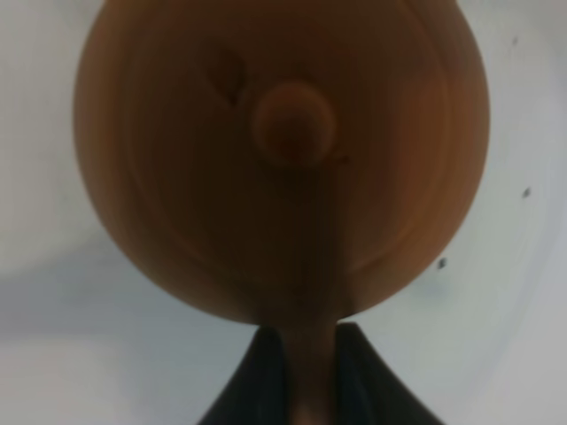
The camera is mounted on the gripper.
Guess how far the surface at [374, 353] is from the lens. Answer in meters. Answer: Around 0.097 meters.
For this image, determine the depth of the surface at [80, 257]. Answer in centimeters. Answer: 16.4 centimeters.
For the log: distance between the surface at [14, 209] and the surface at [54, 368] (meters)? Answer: That's roughly 0.052 meters.
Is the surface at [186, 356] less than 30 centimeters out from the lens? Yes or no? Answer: yes
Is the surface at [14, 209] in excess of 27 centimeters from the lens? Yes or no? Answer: no
